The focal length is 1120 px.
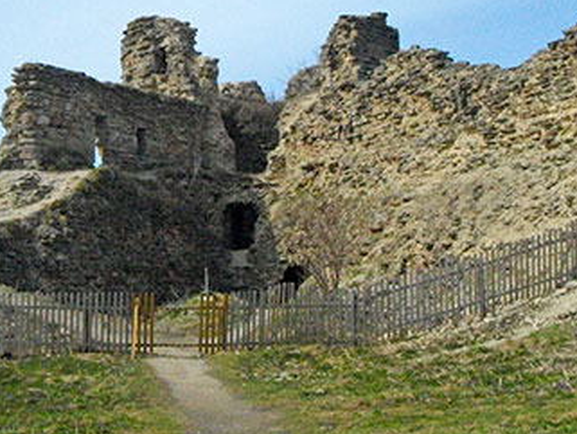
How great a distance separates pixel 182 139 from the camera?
3307 centimetres

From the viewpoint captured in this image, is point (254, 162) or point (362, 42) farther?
point (254, 162)

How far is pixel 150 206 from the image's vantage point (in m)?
30.7

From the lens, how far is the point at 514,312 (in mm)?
19284

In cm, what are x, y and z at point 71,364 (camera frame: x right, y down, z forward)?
(-362, 244, 1863)

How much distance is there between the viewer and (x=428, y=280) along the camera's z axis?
20.5 metres

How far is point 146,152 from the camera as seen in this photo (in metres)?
32.2

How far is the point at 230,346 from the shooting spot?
21.5 m

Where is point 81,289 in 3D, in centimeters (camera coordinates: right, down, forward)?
(-511, 177, 2762)

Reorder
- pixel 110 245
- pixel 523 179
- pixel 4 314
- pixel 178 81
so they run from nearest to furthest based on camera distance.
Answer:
pixel 4 314, pixel 523 179, pixel 110 245, pixel 178 81

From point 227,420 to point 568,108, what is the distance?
12232 millimetres

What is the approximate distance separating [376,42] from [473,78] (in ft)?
20.1

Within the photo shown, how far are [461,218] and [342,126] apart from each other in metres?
5.92

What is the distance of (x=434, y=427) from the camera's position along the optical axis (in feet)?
38.8

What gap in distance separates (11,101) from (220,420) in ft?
59.4

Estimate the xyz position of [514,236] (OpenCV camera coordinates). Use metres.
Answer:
(4.49, 0.37, 22.77)

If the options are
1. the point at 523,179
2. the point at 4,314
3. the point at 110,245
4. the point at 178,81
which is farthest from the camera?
the point at 178,81

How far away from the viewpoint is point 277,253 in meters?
31.1

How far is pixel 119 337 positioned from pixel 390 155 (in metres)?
9.60

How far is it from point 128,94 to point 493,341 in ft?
54.9

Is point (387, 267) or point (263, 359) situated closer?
point (263, 359)

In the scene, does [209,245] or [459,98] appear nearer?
[459,98]

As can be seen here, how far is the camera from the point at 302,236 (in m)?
29.9
